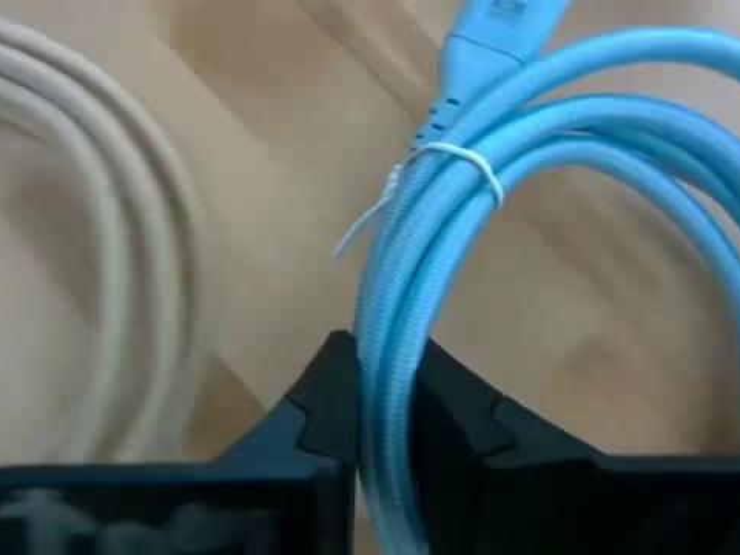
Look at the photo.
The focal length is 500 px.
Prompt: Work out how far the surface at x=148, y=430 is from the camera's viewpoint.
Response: About 117 millimetres

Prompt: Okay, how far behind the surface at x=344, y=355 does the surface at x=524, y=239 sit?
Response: About 42 millimetres

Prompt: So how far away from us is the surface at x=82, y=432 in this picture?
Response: About 115 millimetres

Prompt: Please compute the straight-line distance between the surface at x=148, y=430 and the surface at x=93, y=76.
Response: About 93 millimetres

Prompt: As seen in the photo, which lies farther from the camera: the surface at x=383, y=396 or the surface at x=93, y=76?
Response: The surface at x=93, y=76

